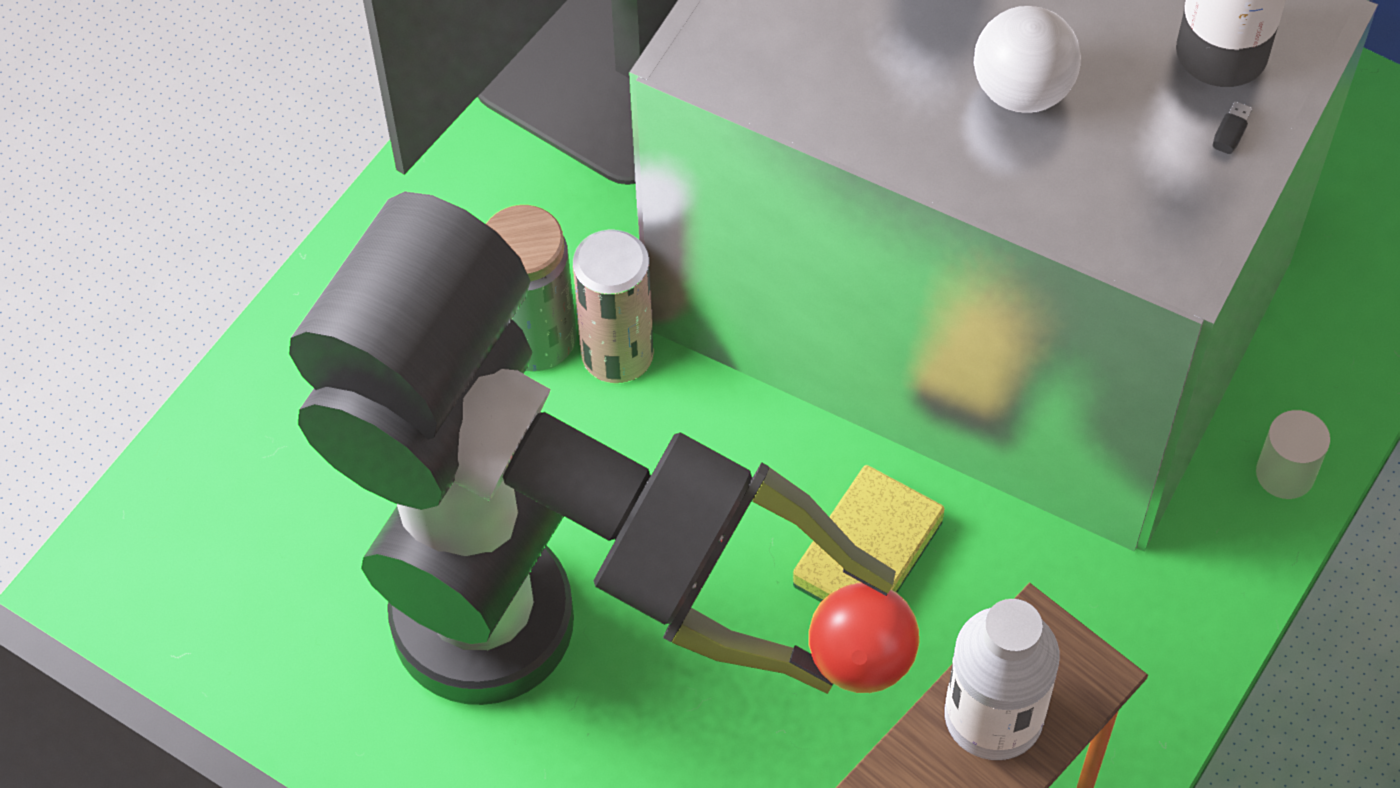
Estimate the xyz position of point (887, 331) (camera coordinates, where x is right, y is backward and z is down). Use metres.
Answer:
(0.128, -1.807, -0.043)

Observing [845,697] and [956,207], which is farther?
[845,697]

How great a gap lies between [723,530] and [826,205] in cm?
28.2

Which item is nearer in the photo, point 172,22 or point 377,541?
point 377,541

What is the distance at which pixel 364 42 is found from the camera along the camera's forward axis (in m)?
2.91

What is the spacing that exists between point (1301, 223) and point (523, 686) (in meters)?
0.66

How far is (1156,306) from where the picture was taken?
5.323ft

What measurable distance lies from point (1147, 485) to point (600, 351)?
1.325 feet

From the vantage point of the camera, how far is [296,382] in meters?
1.96

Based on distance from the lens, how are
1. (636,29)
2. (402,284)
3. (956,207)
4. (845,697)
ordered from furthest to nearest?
(636,29), (845,697), (956,207), (402,284)

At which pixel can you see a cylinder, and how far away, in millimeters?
[1292,454], 1860 millimeters

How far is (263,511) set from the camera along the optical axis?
75.12 inches

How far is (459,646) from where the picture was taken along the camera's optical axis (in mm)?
1812

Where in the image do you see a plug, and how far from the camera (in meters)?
(1232,128), 1.673 meters

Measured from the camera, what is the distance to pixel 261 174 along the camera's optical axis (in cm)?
282.2

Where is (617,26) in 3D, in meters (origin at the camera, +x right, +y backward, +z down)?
(-0.063, -2.034, -0.282)

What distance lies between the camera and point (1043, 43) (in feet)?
5.38

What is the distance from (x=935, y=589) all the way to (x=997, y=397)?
0.15m

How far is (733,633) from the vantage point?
62.28 inches
